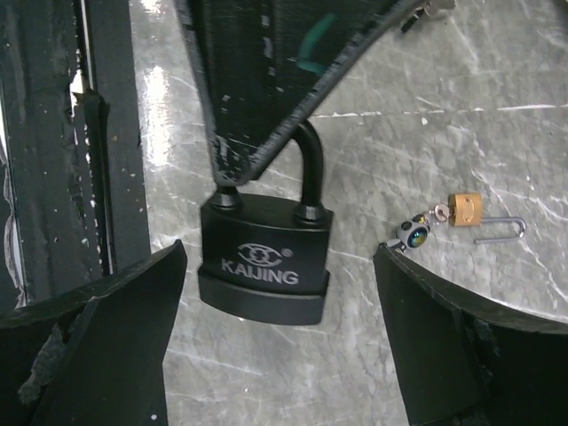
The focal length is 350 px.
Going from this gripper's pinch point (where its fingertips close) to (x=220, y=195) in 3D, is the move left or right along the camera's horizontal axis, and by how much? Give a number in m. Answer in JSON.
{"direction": "left", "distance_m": 0.022}

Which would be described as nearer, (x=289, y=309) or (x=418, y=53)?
(x=289, y=309)

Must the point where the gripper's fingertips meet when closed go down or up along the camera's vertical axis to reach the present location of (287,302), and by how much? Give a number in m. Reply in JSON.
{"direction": "down", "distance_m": 0.018}

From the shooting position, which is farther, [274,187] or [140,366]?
[274,187]

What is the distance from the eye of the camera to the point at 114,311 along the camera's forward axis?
0.300 feet

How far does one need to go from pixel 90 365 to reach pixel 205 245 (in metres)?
0.07

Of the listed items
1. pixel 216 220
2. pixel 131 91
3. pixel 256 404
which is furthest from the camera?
pixel 256 404

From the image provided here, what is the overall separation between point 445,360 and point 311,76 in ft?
0.27

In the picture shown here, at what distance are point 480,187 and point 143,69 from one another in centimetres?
32.4

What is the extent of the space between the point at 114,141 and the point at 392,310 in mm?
269

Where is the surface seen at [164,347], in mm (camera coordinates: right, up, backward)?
(-47, -50, -128)

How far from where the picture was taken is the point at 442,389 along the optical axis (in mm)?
82

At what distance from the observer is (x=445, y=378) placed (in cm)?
8.0

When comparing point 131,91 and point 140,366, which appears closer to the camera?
point 140,366

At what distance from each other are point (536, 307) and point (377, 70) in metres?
0.28

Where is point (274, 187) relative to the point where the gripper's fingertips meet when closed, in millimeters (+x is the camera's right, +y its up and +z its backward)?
(-9, 39, -160)

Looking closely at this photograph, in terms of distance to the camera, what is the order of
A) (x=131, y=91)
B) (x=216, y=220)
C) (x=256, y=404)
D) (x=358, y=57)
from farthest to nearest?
(x=256, y=404), (x=131, y=91), (x=216, y=220), (x=358, y=57)

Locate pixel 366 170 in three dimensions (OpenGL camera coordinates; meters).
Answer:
(0.069, 0.037, -0.319)

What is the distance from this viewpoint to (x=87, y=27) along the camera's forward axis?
287mm

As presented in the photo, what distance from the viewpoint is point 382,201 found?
12.68 inches

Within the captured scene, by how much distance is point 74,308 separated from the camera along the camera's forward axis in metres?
0.08

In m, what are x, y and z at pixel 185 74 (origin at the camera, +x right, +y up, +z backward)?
(-0.089, 0.117, -0.296)

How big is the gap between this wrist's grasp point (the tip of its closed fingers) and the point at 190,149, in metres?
0.18

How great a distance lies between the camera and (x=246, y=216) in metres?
0.13

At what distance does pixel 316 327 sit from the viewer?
0.32 metres

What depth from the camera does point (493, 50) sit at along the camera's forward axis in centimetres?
32.9

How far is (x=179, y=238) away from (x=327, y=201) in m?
0.13
